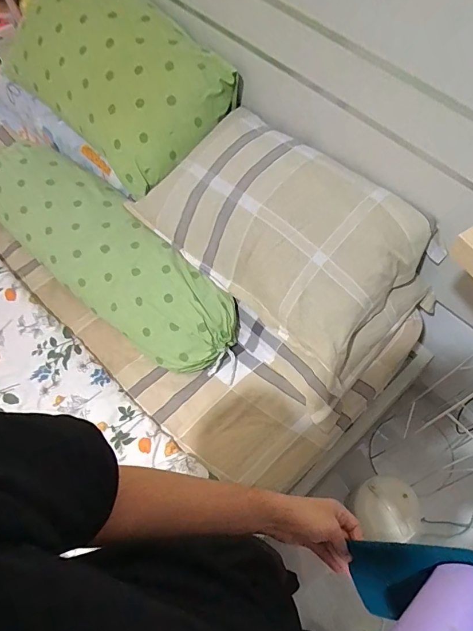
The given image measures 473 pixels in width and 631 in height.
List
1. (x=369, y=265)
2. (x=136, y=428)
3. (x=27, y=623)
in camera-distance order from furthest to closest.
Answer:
(x=136, y=428)
(x=369, y=265)
(x=27, y=623)

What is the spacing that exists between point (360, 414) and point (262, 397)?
298 mm

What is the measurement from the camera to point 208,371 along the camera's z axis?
3.120 feet

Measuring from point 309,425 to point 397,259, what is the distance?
399mm

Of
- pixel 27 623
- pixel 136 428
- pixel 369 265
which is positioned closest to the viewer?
pixel 27 623

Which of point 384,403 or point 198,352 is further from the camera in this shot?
point 384,403

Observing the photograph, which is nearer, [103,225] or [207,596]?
[207,596]

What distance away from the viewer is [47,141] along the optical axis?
1.29 meters

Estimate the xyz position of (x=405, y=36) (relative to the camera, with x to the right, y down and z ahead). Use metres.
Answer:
(0.368, -0.588, 0.911)

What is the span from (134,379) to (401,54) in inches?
37.60

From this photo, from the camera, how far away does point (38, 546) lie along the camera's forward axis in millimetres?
360

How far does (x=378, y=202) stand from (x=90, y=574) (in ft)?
2.55

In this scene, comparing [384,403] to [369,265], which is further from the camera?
[384,403]

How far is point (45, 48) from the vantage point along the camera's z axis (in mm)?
1063

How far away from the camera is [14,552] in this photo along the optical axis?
0.35m

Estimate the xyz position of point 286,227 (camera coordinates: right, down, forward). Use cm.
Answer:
(10.6, -17.4, 83.9)

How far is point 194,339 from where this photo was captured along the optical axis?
0.93 meters

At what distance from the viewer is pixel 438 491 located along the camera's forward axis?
1.20 metres

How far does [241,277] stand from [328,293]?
0.22 m

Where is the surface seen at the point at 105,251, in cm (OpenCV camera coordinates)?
(-30.0, -14.1, 102.3)

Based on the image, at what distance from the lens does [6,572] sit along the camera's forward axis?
349mm

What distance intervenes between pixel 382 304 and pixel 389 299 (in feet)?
0.09

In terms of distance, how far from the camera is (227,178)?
93.7 centimetres
